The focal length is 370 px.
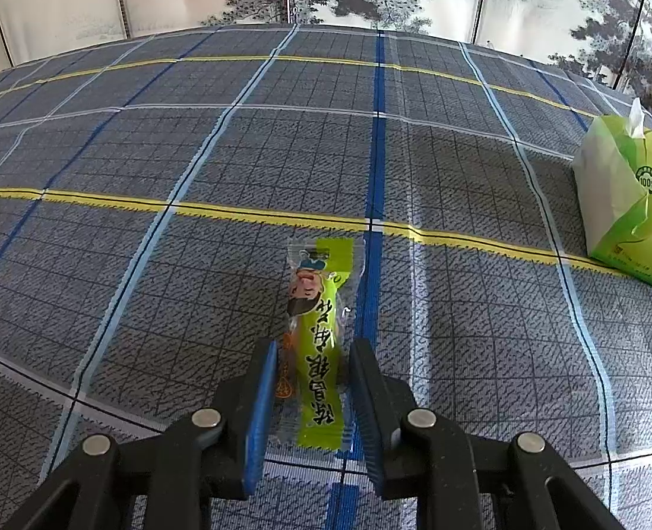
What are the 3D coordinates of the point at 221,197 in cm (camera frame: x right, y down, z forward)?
(-5.4, -3.5, 18.0)

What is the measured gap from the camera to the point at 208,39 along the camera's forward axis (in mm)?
357

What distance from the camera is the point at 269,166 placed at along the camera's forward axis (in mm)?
197

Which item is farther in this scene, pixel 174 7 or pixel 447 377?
pixel 174 7

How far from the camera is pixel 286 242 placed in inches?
6.37

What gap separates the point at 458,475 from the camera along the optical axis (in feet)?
0.198

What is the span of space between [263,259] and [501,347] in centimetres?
10.6

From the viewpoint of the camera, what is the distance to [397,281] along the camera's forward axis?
15.0cm

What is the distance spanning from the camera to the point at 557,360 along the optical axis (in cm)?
12.6

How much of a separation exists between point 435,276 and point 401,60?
26.5cm

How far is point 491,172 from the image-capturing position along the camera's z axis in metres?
0.204

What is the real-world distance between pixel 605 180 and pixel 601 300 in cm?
6.6

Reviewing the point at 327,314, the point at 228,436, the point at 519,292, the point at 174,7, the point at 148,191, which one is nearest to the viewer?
the point at 228,436

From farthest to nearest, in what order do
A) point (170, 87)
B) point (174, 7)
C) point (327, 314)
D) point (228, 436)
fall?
1. point (174, 7)
2. point (170, 87)
3. point (327, 314)
4. point (228, 436)

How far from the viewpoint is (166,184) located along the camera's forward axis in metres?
0.186

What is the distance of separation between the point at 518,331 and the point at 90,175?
0.251 meters

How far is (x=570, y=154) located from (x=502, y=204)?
11.6 cm

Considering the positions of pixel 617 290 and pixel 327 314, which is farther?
pixel 617 290

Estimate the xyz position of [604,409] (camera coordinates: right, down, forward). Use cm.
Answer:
(11.6, 6.1, 11.0)

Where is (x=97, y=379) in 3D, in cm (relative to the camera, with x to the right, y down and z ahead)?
(-8.7, 4.5, 11.6)

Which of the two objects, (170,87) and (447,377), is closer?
(447,377)

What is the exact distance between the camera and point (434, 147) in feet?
0.708

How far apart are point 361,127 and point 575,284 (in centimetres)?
16.0
